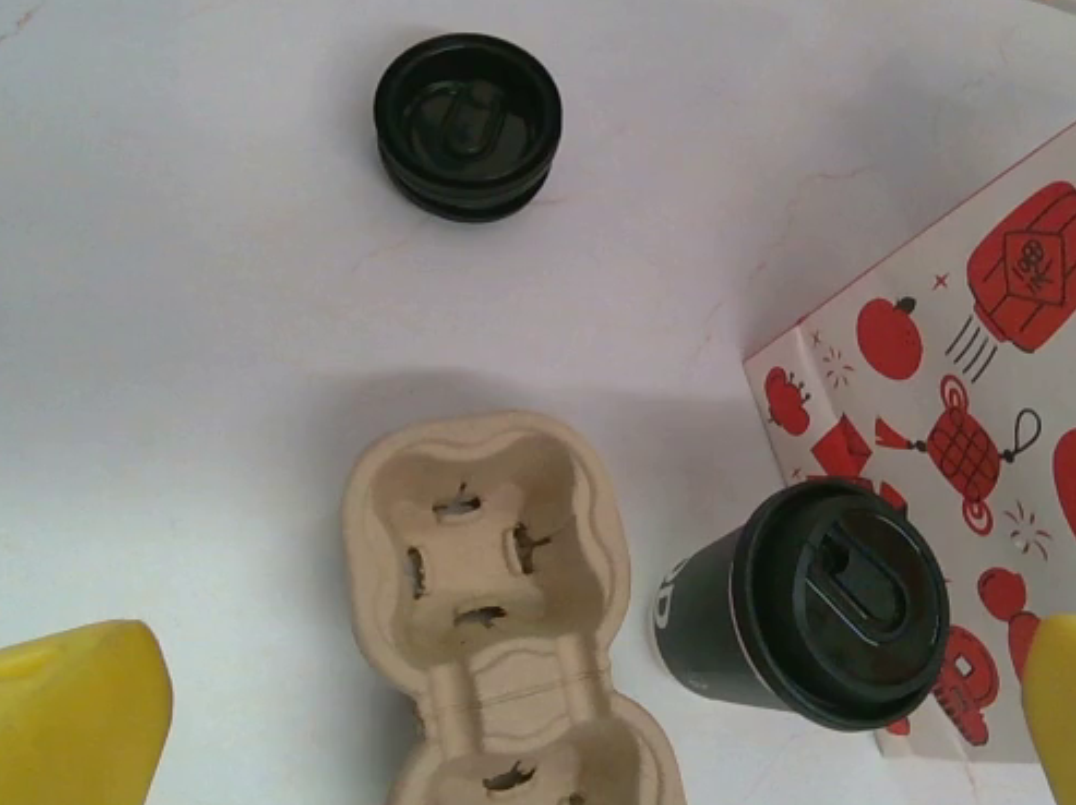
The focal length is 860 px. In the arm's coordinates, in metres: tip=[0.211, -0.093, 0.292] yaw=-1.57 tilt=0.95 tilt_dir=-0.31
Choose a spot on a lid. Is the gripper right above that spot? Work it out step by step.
Lid: at (841, 574)
Spot straight below the gripper: (316, 722)
Error right in the image ≈ 0.160 m
Error up in the image ≈ 0.045 m
Image right, in the arm's axes = (cos(yaw), sin(yaw)) = (cos(-1.57), sin(-1.57)) = (0.001, -1.000)
Image up, in the arm's axes = (-sin(yaw), cos(yaw)) = (1.000, 0.001)
Move = error right * image right + error up * image up = 0.160 * (0.001, -1.000) + 0.045 * (1.000, 0.001) = (0.045, -0.160) m
Target = tip + move = (0.211, -0.093) + (0.045, -0.160) = (0.256, -0.253) m
Length of the move = sqrt(0.045^2 + (-0.160)^2) = 0.166 m
Lined up (within 0.02 m)? 0.166 >= 0.02, so no
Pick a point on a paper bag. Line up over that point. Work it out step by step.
Paper bag: at (1015, 323)
Spot straight below the gripper: (316, 722)
Error right in the image ≈ 0.207 m
Error up in the image ≈ 0.126 m
Image right, in the arm's axes = (cos(yaw), sin(yaw)) = (cos(-1.57), sin(-1.57)) = (0.001, -1.000)
Image up, in the arm's axes = (-sin(yaw), cos(yaw)) = (1.000, 0.001)
Move = error right * image right + error up * image up = 0.207 * (0.001, -1.000) + 0.126 * (1.000, 0.001) = (0.126, -0.207) m
Target = tip + move = (0.211, -0.093) + (0.126, -0.207) = (0.337, -0.300) m
Length of the move = sqrt(0.126^2 + (-0.207)^2) = 0.242 m
Lined up before moving (within 0.02 m)? 0.242 >= 0.02, so no
